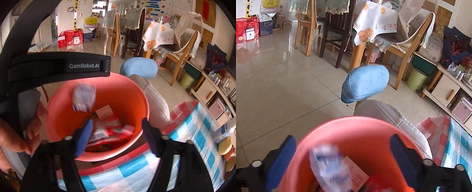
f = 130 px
Now find how far the point at x=347, y=30 is from the point at x=321, y=191. I need it in inches. -> 47.7 inches
Estimate how far the blue cushion at x=365, y=83 lies from the orange bin at x=322, y=130 in the physical scene. I need it in inches. -> 11.6 inches
What's the camera's distance to the blue cushion at x=365, y=83? I need it in inches. -> 17.6 inches
Seen from the camera, which is farther off, the orange bin at x=322, y=130 or the point at x=347, y=30? -> The point at x=347, y=30
Give me the depth of the point at x=249, y=116. I need it in inches. -> 25.9 inches
Estimate the depth separation of the point at x=265, y=59 relative to the point at x=321, y=191. I need it in inches. -> 40.2 inches
depth of the point at x=264, y=94
I need it in inches. -> 33.3 inches
